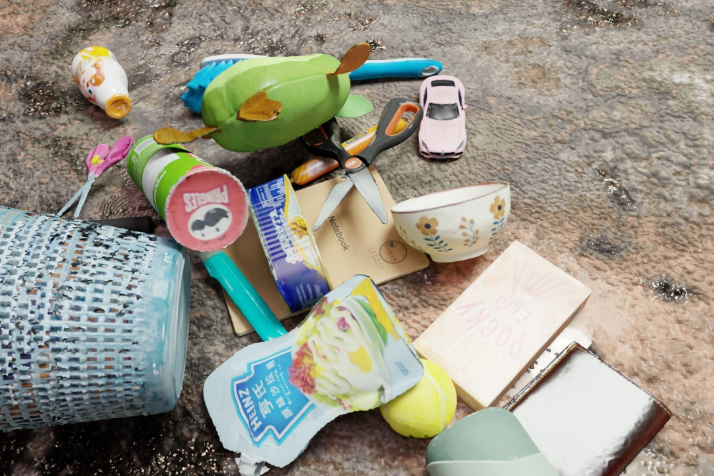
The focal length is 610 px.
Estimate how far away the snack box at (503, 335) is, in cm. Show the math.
Edges: (459, 396), (576, 279)
Physical size across the line of sight ≈ 15.3 cm
Apparent size = √((576 - 459)² + (396 - 279)²) = 165 px
Depth = focal length · physical size / apparent size = 610 · 15.3 / 165 = 56.6 cm
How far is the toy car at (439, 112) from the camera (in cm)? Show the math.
Edges: (442, 75), (442, 159)
Physical size across the line of sight ≈ 9.8 cm
Apparent size = 159 - 75 = 84 px
Depth = focal length · physical size / apparent size = 610 · 9.8 / 84 = 71.2 cm
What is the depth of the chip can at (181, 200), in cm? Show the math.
Edges: (127, 158), (246, 224)
Physical size across the line of sight ≈ 13.5 cm
Apparent size = √((246 - 127)² + (224 - 158)²) = 136 px
Depth = focal length · physical size / apparent size = 610 · 13.5 / 136 = 60.6 cm
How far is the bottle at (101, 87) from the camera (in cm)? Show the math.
Edges: (80, 50), (124, 116)
Physical size across the line of sight ≈ 10.3 cm
Apparent size = √((124 - 80)² + (116 - 50)²) = 79 px
Depth = focal length · physical size / apparent size = 610 · 10.3 / 79 = 79.5 cm
